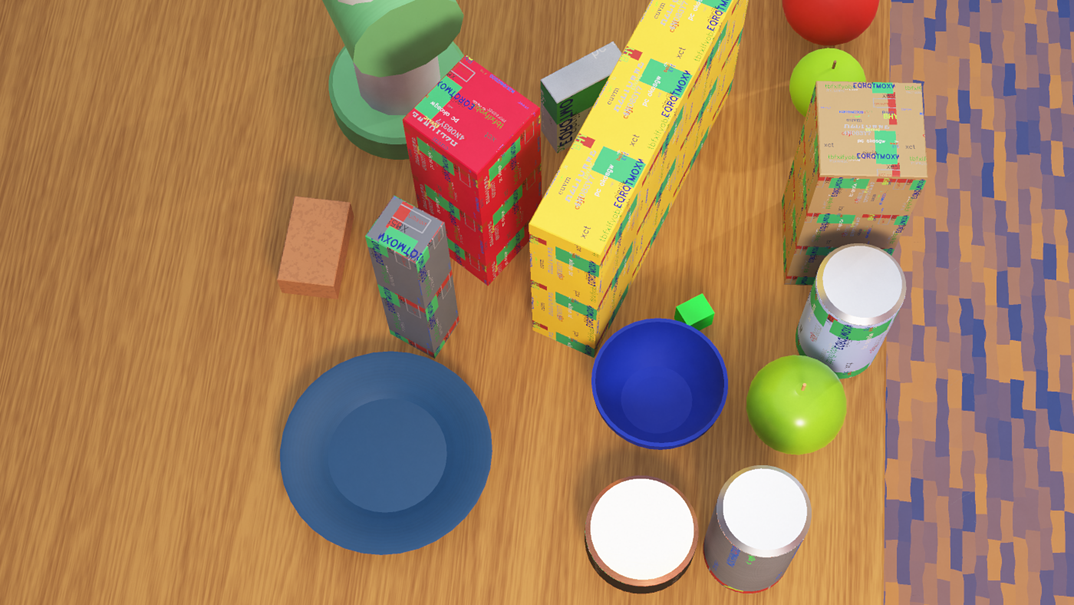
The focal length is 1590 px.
**Is it the spot at (872, 55) or the box near (413, 276) that's closer to the camera?
1: the spot at (872, 55) 2: the box near (413, 276)**
2: the box near (413, 276)

**So how far away from us is the bowl near (659, 383) in this picture?
1: 0.6 m 2: 1.3 m**
2: 1.3 m

**how far is the box near (413, 276) from the spot at (373, 486) in real life
1: 0.4 m 2: 0.2 m**
2: 0.2 m

**depth of the spot at (373, 486)
1: 4.8 m 2: 2.0 m 3: 3.1 m 4: 1.2 m**
4: 1.2 m

**please estimate depth for the spot at (495, 266)
1: 1.3 m 2: 0.2 m 3: 0.7 m 4: 0.4 m**
1: 1.3 m

**What's the range from the camera to the spot at (683, 518)?
1: 1.9 m 2: 0.7 m 3: 1.2 m 4: 0.5 m**
3: 1.2 m

**Find the depth of the spot at (574, 122).
1: 0.6 m 2: 1.3 m 3: 2.8 m**
2: 1.3 m

